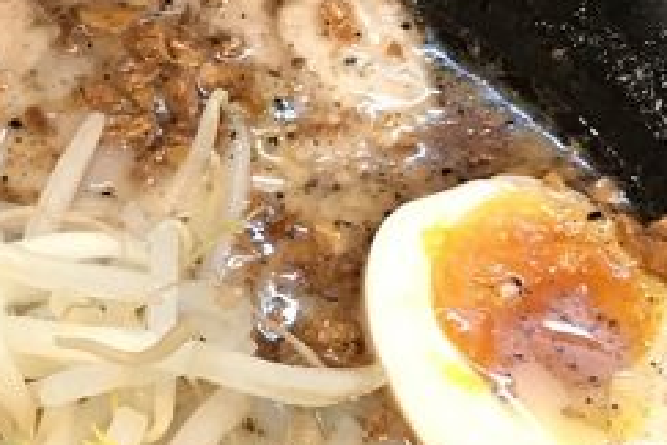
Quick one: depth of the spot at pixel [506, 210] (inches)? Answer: ~13.8 inches.
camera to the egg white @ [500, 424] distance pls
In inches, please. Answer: ~13.2 inches.
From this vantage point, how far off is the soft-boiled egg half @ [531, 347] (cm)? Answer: ~34.1 centimetres.
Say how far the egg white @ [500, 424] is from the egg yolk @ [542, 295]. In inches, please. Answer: ~0.8 inches.
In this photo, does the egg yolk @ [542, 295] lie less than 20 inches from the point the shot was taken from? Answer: Yes.
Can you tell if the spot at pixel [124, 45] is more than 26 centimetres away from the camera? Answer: Yes.
